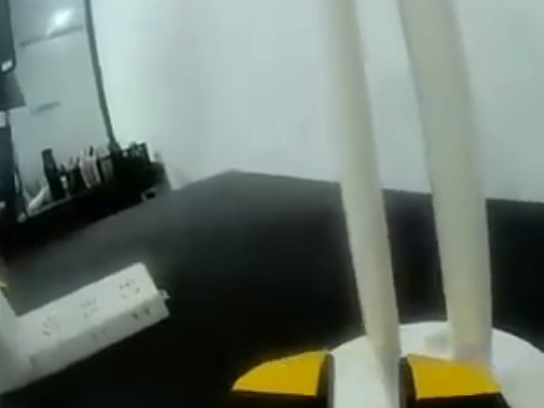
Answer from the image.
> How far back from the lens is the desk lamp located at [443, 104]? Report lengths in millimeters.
approximately 104 millimeters
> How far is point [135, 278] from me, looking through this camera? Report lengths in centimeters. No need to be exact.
approximately 35 centimeters
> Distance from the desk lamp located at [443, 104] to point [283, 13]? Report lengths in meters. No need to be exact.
approximately 0.56 meters
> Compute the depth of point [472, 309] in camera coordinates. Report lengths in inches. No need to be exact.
approximately 5 inches
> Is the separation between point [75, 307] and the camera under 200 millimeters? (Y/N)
N
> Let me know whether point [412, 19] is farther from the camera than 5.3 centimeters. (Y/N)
Y
